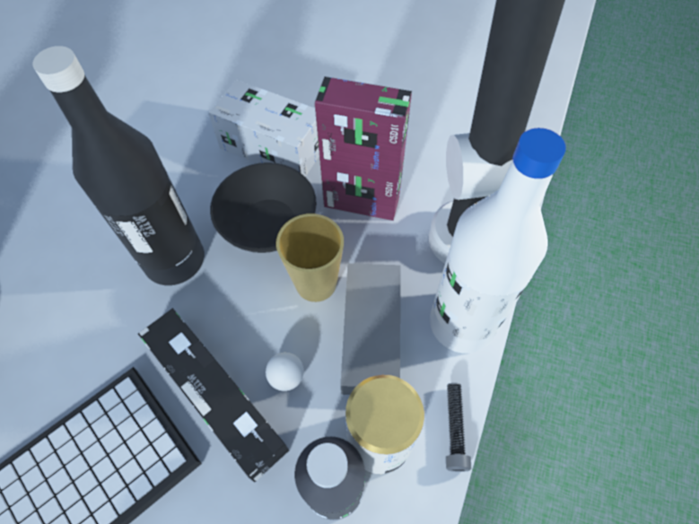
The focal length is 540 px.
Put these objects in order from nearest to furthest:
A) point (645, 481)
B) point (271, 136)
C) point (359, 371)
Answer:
point (359, 371) → point (271, 136) → point (645, 481)

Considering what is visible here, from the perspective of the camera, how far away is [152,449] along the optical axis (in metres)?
0.540

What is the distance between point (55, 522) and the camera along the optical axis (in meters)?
0.509

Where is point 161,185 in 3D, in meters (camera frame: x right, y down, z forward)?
(-0.180, -0.074, 0.522)

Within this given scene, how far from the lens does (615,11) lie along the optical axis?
7.499ft

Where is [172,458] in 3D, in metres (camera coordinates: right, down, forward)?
(-0.174, 0.194, 0.536)

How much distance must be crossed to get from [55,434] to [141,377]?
9.6 cm

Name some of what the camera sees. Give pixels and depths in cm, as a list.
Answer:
- can (384,422): 44.8 cm
- ball (284,371): 55.5 cm
- bottle (123,176): 47.8 cm

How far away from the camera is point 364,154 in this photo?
0.588 metres

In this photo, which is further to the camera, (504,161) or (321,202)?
(321,202)

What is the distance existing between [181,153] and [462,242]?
1.499ft

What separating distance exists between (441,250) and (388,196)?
89mm

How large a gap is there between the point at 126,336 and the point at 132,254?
97 millimetres

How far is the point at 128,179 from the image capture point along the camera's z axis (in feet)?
1.582

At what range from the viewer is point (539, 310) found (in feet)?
5.363

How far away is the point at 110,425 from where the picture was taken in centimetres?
55.2

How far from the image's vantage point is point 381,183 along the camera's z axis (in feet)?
2.050

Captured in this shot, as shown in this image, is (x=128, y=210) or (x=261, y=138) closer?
(x=128, y=210)
